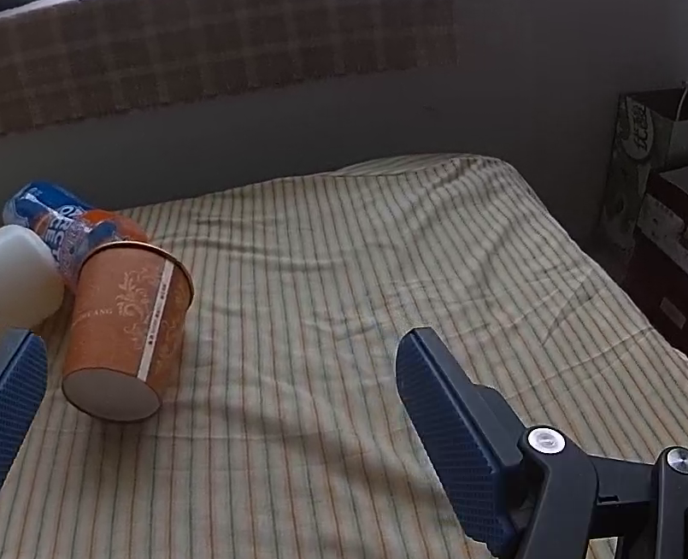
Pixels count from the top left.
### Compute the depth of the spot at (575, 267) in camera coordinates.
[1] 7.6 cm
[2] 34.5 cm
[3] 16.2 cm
2

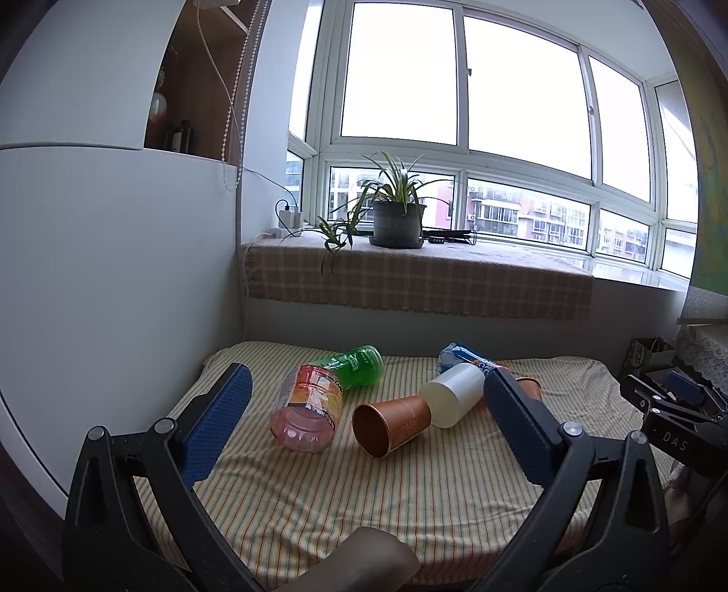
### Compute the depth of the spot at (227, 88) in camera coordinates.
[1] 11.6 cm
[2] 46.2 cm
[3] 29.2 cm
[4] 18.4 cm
2

